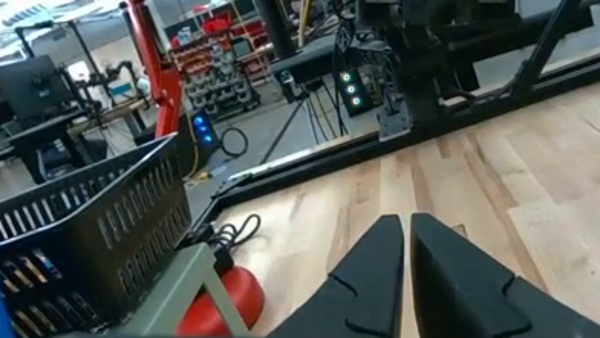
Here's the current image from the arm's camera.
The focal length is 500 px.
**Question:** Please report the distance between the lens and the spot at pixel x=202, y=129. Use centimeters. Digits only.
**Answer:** 553

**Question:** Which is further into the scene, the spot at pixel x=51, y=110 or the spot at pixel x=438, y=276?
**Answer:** spot at pixel x=51, y=110

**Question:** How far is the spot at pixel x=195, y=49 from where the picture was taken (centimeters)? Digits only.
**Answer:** 555

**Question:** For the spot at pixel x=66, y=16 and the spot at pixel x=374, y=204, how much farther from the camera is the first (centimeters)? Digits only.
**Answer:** 434

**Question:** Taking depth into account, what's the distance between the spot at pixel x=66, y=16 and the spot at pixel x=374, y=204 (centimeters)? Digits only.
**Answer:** 514

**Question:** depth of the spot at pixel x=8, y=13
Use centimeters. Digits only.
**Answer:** 490

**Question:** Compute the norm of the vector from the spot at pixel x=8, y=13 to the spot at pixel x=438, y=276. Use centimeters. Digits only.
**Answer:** 573

